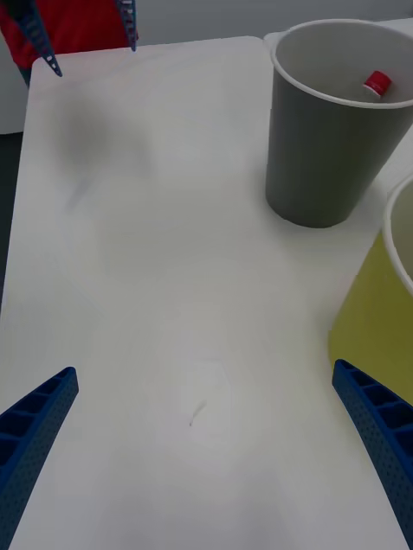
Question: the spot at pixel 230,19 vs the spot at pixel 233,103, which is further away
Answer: The spot at pixel 230,19.

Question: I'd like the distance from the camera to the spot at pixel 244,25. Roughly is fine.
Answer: About 1253 mm.

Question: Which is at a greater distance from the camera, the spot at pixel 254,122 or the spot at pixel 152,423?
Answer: The spot at pixel 254,122.

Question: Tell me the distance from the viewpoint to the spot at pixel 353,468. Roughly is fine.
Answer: About 376 mm.

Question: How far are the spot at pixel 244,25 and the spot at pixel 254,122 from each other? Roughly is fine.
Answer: About 819 mm.

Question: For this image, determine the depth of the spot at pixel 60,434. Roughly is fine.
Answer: About 381 mm.

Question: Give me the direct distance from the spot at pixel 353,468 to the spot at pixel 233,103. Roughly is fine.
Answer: About 702 mm.

